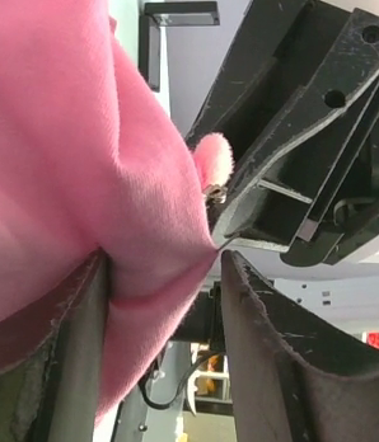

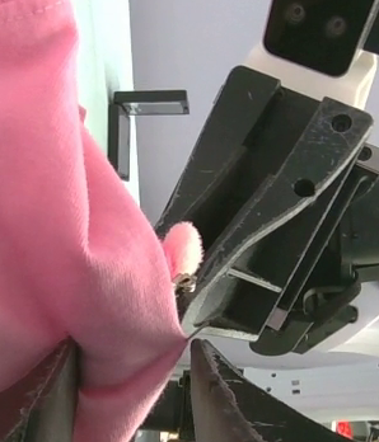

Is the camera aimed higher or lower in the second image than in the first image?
higher
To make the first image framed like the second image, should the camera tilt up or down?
up
